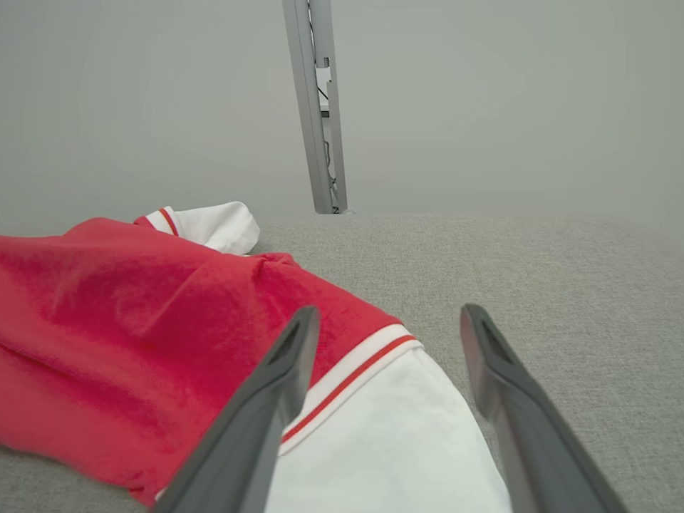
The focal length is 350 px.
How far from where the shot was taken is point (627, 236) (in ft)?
1.11

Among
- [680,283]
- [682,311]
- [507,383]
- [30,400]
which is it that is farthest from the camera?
[680,283]

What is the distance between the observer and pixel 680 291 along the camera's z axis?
0.25m

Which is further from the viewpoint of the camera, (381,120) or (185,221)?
(381,120)

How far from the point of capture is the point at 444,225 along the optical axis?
382mm

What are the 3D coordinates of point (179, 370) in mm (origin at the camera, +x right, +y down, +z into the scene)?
(-84, 60, 189)

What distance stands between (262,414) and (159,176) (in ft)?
2.47

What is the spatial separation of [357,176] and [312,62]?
202mm

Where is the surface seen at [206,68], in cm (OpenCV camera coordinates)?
(-22.0, -30.6, 62.2)

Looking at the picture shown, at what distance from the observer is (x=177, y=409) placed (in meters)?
0.17

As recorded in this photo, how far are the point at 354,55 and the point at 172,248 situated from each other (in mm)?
518

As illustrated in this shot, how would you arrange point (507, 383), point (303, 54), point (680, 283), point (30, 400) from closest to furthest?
point (507, 383), point (30, 400), point (680, 283), point (303, 54)

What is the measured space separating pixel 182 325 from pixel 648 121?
2.580 feet

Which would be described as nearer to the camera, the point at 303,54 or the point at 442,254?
the point at 442,254

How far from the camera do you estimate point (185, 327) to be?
0.18 m

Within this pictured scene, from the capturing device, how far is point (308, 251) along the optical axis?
329 mm

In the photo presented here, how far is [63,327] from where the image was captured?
0.21 m

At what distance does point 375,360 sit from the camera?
0.567 feet

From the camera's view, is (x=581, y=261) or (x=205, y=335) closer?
(x=205, y=335)

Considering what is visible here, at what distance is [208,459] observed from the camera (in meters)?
0.06

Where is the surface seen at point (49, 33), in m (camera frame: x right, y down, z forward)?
(-0.465, -0.356, 0.615)

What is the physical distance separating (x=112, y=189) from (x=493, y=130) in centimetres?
73.5

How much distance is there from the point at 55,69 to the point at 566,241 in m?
0.82
